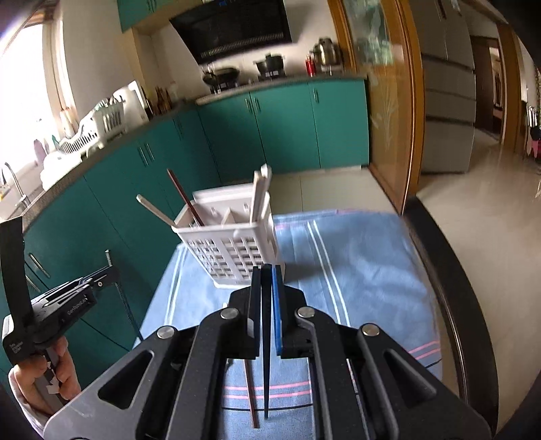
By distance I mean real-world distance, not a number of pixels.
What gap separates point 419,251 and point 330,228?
0.797 meters

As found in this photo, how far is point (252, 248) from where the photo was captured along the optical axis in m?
0.291

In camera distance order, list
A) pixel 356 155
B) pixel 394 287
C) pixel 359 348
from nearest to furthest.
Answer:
pixel 359 348
pixel 394 287
pixel 356 155

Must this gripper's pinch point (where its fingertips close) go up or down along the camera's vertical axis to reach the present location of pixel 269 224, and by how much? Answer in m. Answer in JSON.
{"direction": "up", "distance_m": 0.030}

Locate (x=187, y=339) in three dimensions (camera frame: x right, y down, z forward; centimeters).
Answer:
(-3.1, 4.6, 6.7)

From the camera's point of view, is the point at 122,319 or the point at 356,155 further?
the point at 356,155

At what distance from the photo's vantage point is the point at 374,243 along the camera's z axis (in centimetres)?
37.2

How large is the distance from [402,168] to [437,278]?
64.4 centimetres

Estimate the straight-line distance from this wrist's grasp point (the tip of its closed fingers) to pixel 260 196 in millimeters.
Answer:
107

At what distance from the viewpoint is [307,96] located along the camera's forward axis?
1270mm

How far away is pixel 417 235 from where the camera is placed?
3.092 ft

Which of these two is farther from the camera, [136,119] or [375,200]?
[375,200]

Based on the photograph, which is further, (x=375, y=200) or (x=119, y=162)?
(x=375, y=200)

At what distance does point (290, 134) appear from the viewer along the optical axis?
1474mm

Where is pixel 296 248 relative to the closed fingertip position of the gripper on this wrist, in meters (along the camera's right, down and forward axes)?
(0.056, 0.023, 0.288)

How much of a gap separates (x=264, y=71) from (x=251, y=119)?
456 millimetres

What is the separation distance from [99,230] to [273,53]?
1.888m

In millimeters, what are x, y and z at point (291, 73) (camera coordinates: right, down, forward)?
(219, -1336, 1557)

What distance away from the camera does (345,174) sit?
1577mm

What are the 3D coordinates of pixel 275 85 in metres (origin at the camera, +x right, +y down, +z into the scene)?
(0.052, -0.934, 1.239)

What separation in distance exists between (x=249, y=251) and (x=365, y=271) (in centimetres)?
21.0

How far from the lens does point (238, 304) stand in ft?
0.288

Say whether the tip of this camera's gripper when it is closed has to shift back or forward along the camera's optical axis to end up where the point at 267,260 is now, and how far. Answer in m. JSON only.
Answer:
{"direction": "forward", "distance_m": 0.178}

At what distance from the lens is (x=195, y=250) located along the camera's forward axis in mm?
318

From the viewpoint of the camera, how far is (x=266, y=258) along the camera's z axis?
0.305m

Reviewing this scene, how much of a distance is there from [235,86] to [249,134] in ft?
1.444

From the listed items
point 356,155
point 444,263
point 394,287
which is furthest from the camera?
point 356,155
